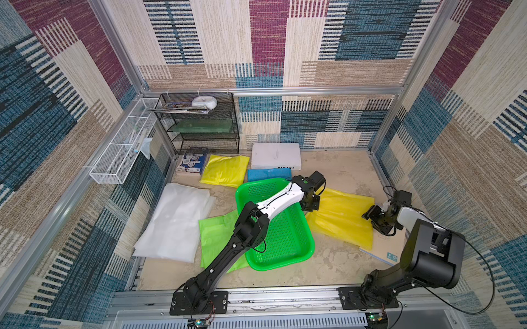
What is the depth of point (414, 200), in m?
0.94
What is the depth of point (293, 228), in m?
0.92
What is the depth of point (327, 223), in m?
0.92
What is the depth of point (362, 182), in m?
1.09
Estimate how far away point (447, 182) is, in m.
0.76
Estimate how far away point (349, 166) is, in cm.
115.4
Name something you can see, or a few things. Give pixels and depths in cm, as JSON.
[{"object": "white flat box", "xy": [264, 155], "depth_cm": 116.1}]
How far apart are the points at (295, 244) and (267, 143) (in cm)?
60.0
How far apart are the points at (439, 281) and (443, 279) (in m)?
0.007
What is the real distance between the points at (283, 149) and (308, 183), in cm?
47.8
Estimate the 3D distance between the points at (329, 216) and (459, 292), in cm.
50.0
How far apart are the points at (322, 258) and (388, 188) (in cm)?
56.4
